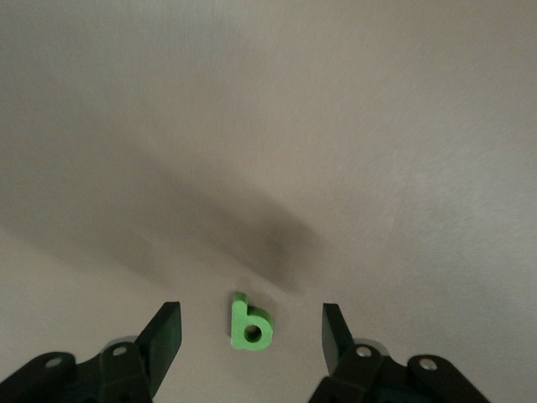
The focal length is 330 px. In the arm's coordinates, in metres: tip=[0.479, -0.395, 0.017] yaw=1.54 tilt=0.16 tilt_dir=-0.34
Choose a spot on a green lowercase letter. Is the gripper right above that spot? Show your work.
Green lowercase letter: pixel (250, 324)
Where the gripper would land: (254, 307)
Offset right in the image: about -0.002 m
Offset up in the image: about -0.008 m
Image right, in the arm's axes = (cos(yaw), sin(yaw)) = (cos(1.54), sin(1.54)) = (0.031, 1.000)
Image up, in the arm's axes = (-sin(yaw), cos(yaw)) = (-1.000, 0.031)
Move = offset right * image right + offset up * image up = -0.002 * (0.031, 1.000) + (-0.008) * (-1.000, 0.031) = (0.008, -0.002) m
Target = tip + move = (0.479, -0.395) + (0.008, -0.002) = (0.487, -0.397) m
Distance to move = sqrt(0.008^2 + (-0.002)^2) = 0.008 m
Lined up (within 0.02 m)? 0.008 < 0.02, so yes
